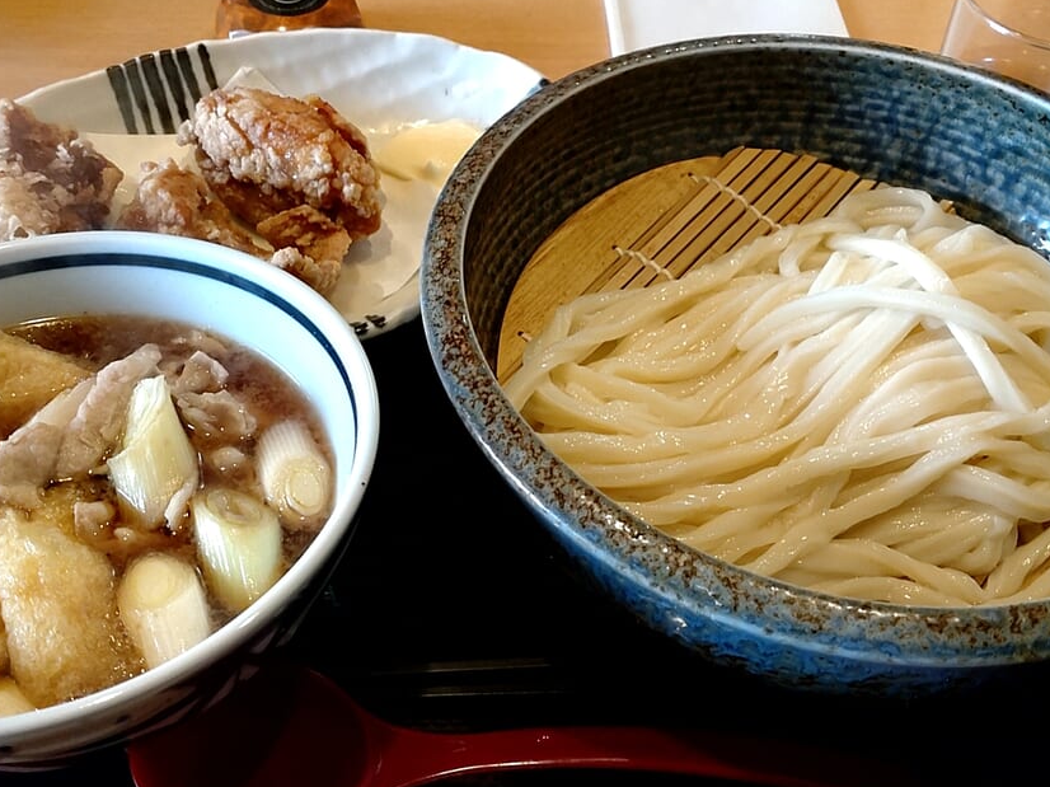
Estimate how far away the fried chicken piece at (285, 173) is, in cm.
42.4
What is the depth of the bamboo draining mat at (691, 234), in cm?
39.4
